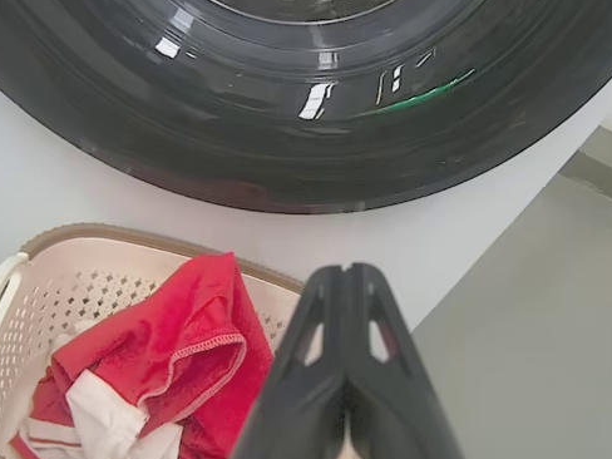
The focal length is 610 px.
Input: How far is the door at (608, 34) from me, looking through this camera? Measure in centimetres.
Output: 38.9 centimetres
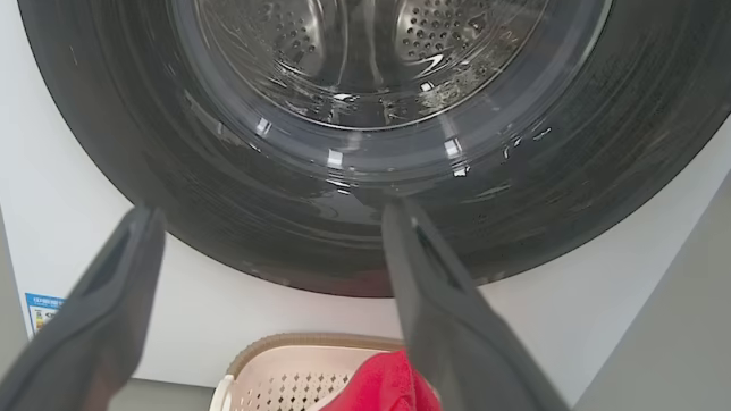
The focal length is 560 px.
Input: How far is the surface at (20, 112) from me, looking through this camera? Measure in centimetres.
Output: 40.9 centimetres
